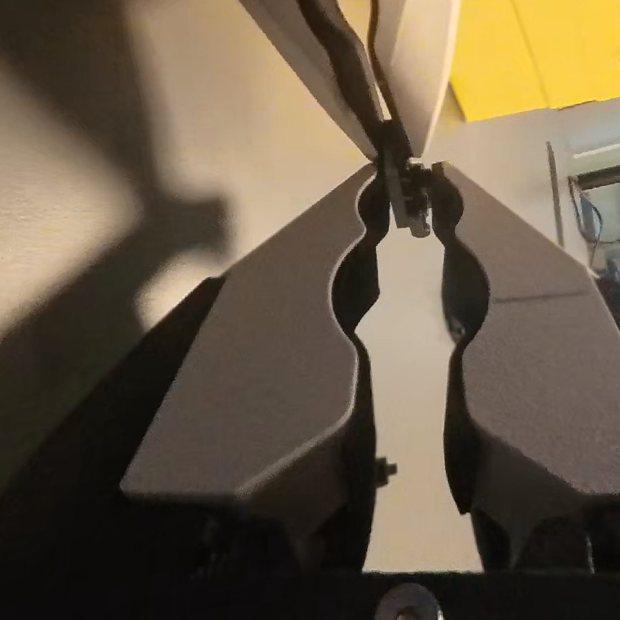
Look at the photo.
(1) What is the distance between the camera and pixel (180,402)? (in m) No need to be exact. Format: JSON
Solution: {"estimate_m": 0.08}
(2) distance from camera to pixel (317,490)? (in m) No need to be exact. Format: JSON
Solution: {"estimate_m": 0.08}
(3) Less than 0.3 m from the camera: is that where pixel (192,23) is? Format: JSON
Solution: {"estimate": true}
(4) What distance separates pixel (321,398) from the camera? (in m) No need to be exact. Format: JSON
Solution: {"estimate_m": 0.08}
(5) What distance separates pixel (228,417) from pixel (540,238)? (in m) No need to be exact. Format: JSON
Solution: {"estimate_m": 0.06}
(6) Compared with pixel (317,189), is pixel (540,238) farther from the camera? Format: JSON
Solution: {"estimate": false}
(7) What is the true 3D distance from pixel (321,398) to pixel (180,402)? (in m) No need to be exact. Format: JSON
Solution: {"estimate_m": 0.02}
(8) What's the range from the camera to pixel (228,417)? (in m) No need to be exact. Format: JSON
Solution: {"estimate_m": 0.08}
